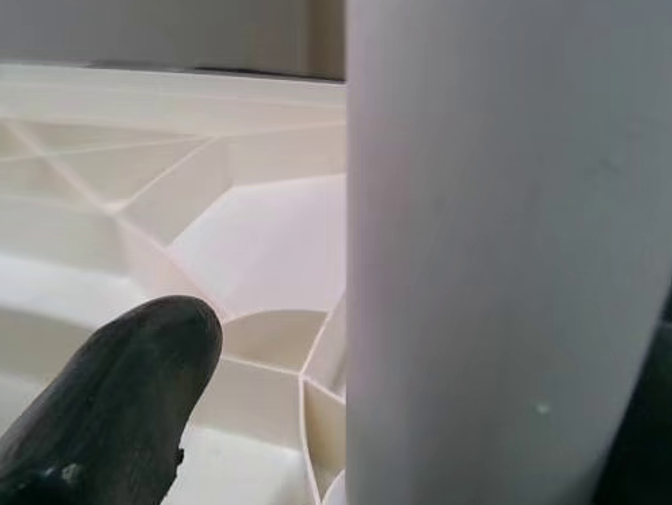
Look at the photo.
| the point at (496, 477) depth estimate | 6.1 cm. |
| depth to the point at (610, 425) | 6.5 cm. |
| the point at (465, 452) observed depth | 6.0 cm. |
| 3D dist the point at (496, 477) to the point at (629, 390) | 1.9 cm. |
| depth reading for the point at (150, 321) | 7.8 cm. |
